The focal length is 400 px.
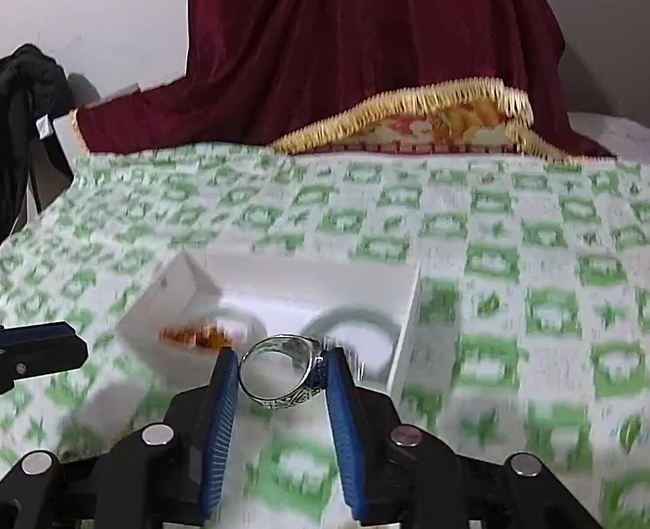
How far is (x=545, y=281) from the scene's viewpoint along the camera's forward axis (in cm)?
26.9

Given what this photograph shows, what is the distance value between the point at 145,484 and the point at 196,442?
0.016 metres

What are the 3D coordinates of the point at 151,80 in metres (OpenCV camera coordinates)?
(-0.426, -0.467, 0.861)

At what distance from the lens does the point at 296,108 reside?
1.625 feet

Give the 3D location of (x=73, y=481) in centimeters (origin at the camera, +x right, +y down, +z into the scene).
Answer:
(-4.8, 4.4, 5.9)

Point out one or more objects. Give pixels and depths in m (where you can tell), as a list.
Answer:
- silver ring (280, 375)
- white tray (403, 349): 0.208 m

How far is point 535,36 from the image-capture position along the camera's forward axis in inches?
13.41

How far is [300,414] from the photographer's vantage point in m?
0.222

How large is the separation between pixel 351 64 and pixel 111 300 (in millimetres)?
370

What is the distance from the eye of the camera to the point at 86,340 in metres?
0.288

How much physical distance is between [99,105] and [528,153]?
643 mm

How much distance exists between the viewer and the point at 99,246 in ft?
1.367

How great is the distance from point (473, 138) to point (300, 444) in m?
0.410

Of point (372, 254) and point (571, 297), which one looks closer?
point (571, 297)

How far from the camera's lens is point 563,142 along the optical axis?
1.371 ft

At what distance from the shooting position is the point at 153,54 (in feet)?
2.676

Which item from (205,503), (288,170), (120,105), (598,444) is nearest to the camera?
(205,503)

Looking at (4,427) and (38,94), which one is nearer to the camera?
(4,427)
